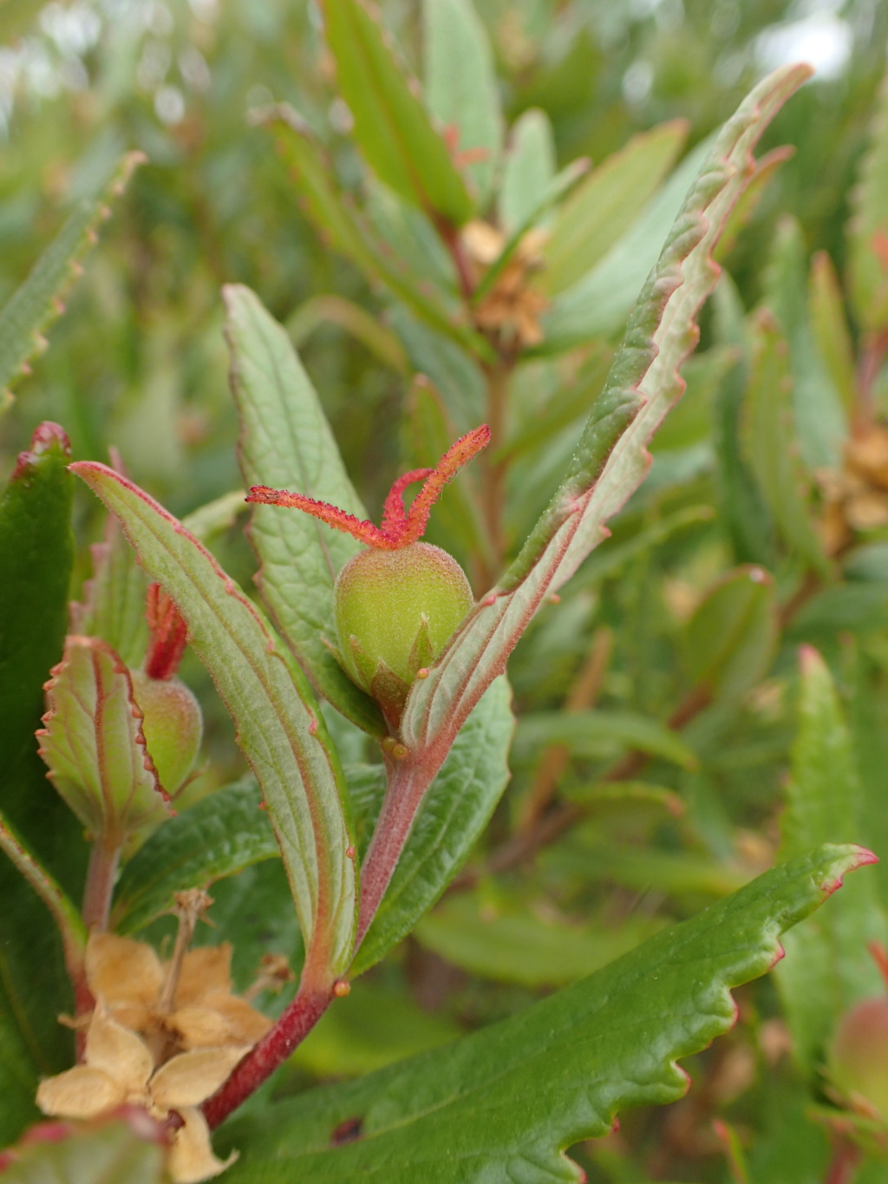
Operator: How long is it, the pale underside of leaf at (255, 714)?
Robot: Approx. 1.2 inches
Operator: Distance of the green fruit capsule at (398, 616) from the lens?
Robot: Approx. 3.6 inches
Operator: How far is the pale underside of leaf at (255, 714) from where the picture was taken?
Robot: Approx. 3.6 inches
